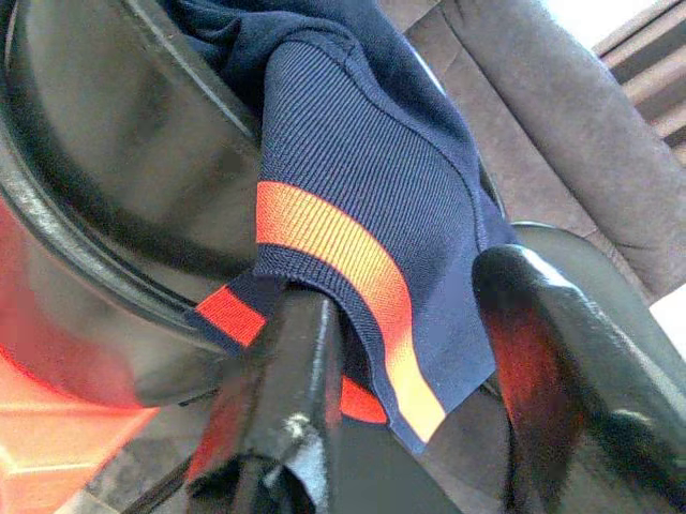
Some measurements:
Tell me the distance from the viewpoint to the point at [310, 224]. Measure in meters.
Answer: The camera sees the point at [310, 224] at a depth of 0.09 m.
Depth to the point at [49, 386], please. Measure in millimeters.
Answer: The z-distance from the camera to the point at [49, 386] is 309 mm.
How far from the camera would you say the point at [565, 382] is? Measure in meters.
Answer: The depth of the point at [565, 382] is 0.06 m.
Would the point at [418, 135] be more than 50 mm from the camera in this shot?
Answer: Yes
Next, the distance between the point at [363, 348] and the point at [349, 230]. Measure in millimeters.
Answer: The straight-line distance between the point at [363, 348] and the point at [349, 230] is 26 mm.
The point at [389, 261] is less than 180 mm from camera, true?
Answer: Yes
